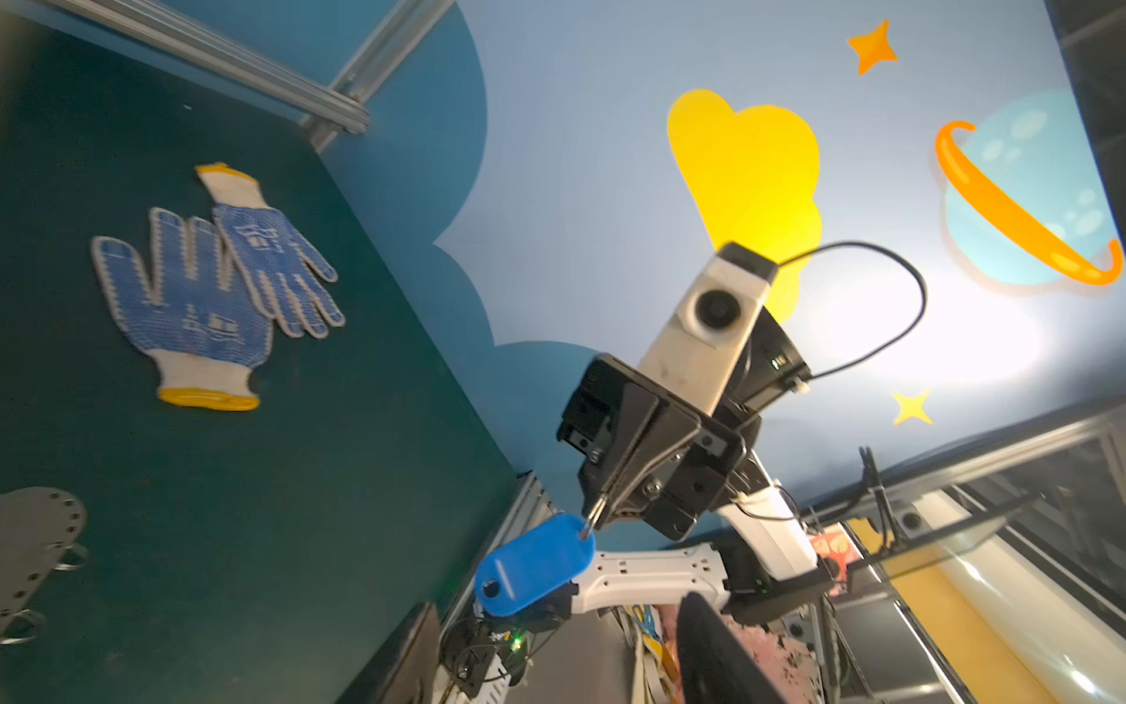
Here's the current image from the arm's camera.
In the real world, how long is the blue tag seen at [545, 558], in millimeters? Roughly 47 mm at its longest.
